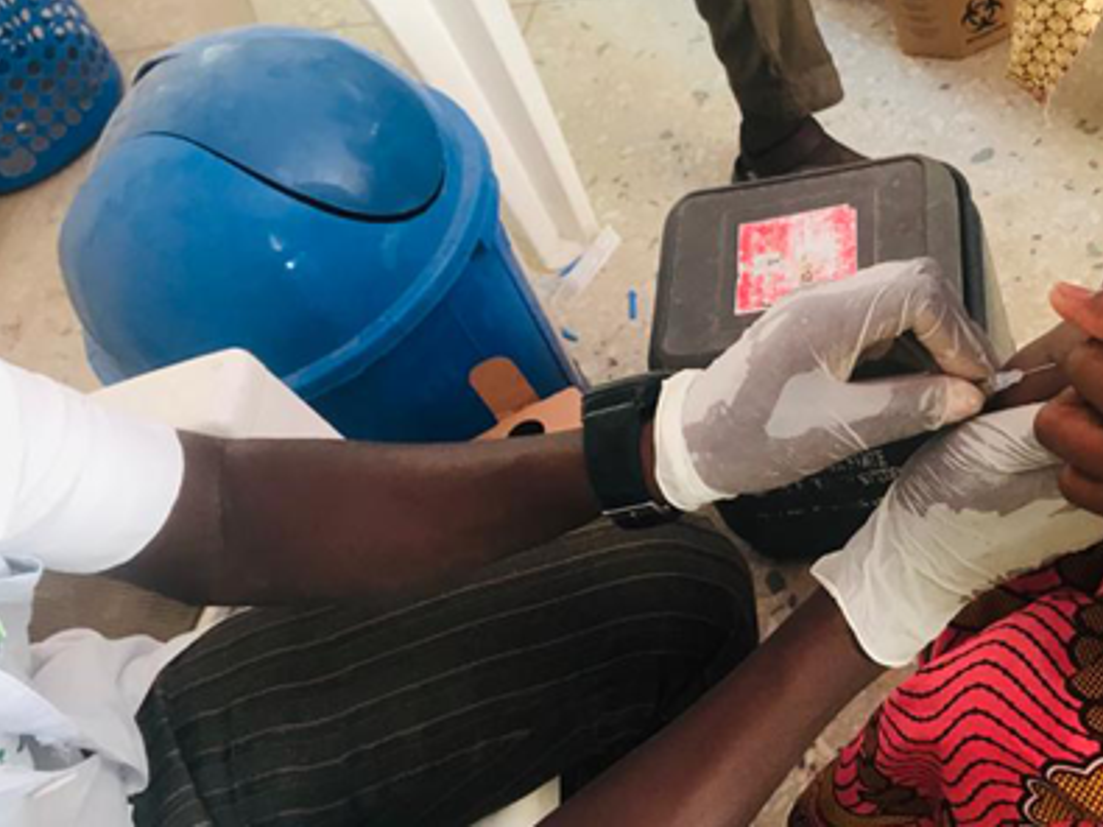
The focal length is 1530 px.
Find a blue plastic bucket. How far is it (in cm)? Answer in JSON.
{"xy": [305, 236], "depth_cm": 85.4}
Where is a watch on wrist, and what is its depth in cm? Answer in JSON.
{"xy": [624, 451], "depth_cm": 73.1}
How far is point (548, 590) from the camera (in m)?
0.75
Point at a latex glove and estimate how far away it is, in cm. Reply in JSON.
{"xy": [811, 386], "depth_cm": 69.9}
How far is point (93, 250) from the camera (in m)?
0.86
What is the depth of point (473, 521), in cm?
74.2
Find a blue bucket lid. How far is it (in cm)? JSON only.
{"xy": [297, 118], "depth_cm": 86.2}
